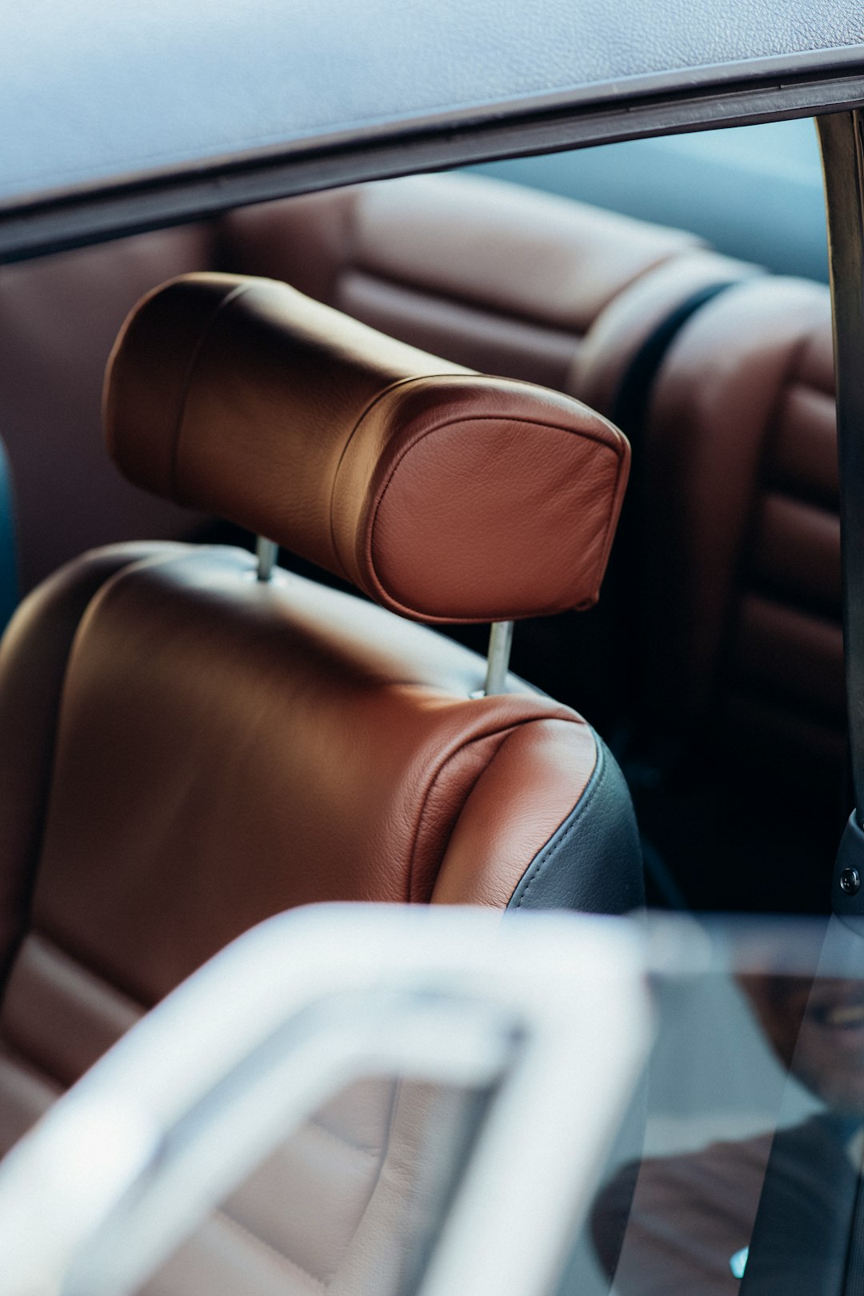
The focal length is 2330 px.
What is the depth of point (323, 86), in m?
0.76
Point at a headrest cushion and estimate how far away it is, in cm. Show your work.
Location: (366, 450)
Opposite edges: (113, 353), (606, 547)
Size in pixels = sqrt((606 - 113)^2 + (547 - 353)^2) = 530 px
Physical size: about 23.0 cm
Depth = focal length * physical size / size in pixels = 2330 * 23.0 / 530 = 101.1 cm
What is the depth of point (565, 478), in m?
1.00
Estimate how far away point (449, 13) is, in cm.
78.6
